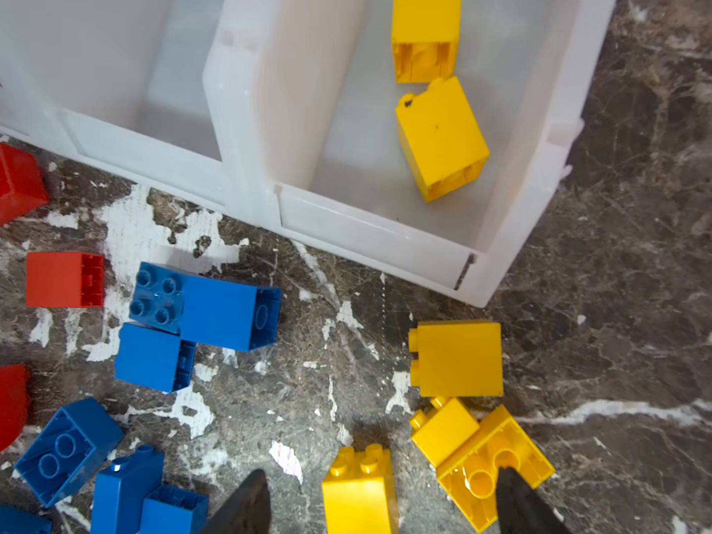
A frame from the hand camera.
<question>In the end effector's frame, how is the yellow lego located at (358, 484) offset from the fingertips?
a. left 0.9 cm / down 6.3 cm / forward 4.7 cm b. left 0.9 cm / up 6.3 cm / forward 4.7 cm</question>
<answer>a</answer>
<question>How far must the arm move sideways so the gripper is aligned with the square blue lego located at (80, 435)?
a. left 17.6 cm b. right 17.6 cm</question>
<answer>a</answer>
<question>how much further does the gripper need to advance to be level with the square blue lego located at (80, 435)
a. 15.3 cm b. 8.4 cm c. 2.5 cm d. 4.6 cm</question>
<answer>b</answer>
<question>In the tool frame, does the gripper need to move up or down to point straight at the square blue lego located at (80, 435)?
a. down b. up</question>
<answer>a</answer>
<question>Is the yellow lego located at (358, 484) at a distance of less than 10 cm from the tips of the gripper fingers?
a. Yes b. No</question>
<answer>a</answer>
